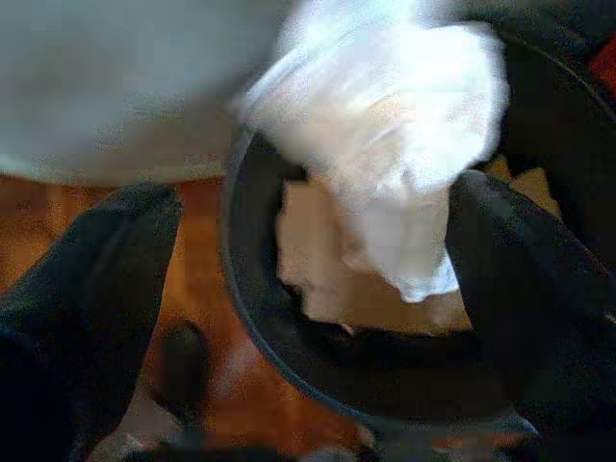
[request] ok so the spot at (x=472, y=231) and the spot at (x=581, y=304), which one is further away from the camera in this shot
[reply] the spot at (x=472, y=231)
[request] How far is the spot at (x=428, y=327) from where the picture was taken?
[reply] roughly 35.5 cm
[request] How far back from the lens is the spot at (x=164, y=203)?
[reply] roughly 8.7 cm
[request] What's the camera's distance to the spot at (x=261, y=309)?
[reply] roughly 31.6 cm
